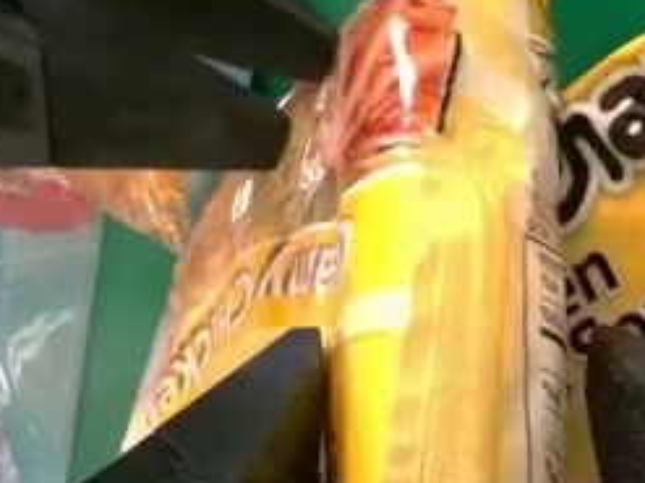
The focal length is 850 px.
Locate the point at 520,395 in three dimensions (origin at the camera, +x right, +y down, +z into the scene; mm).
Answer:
(21, 16, 89)

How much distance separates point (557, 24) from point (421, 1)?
0.056m

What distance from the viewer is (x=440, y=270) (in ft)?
0.306

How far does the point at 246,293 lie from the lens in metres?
0.131

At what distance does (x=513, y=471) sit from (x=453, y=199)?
0.031m

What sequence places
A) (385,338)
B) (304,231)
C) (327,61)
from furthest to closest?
(327,61)
(304,231)
(385,338)

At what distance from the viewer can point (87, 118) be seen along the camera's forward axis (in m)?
0.136

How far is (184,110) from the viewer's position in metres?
0.136

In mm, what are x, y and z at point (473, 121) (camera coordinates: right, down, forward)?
(19, -15, 103)

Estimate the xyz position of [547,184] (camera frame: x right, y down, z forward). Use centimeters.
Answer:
(2.8, -0.7, 10.2)

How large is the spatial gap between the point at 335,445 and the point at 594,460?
0.112ft

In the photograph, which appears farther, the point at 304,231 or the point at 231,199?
the point at 231,199

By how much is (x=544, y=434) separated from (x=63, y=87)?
0.088 meters

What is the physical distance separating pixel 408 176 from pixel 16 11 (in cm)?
6.5

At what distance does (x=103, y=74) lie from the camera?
0.432 feet

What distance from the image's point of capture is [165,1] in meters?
0.156

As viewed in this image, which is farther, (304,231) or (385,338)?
(304,231)

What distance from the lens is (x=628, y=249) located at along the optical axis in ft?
0.349

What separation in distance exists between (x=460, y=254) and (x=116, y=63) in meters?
0.065

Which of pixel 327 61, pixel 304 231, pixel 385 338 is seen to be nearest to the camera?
pixel 385 338

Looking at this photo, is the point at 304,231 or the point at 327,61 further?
the point at 327,61

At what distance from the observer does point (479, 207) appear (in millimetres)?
97

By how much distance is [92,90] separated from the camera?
13.3 cm
